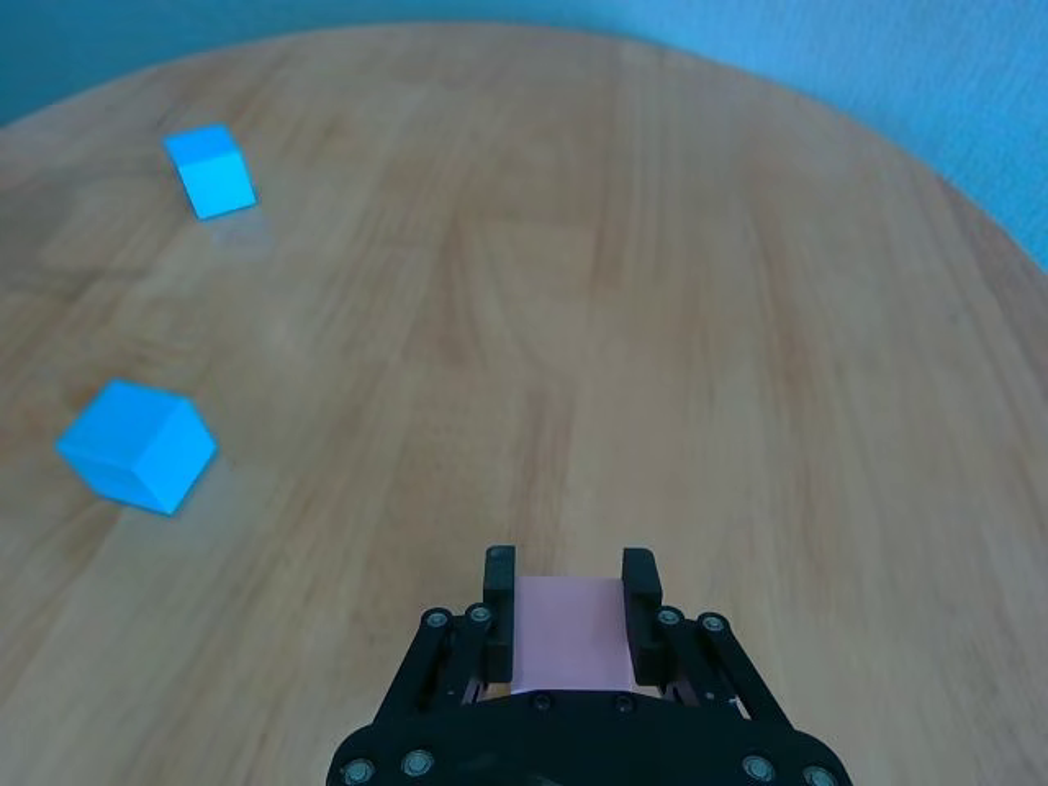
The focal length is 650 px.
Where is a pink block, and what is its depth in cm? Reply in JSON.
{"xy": [569, 621], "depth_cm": 16.1}
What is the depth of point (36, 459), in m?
0.237
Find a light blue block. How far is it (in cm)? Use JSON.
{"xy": [140, 446], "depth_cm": 20.7}
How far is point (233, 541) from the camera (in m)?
0.220
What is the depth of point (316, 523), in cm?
22.6
